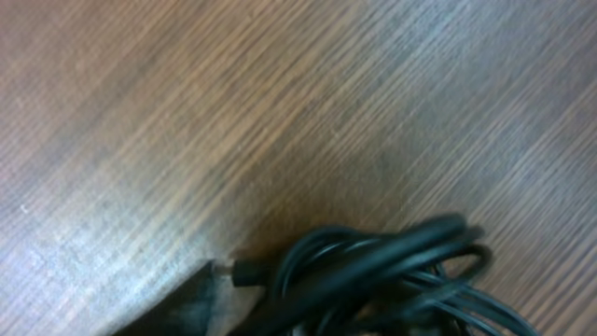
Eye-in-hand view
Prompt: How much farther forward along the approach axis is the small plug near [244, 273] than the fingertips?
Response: 15 millimeters along the approach axis.

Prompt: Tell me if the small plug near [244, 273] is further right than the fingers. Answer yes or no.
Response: no

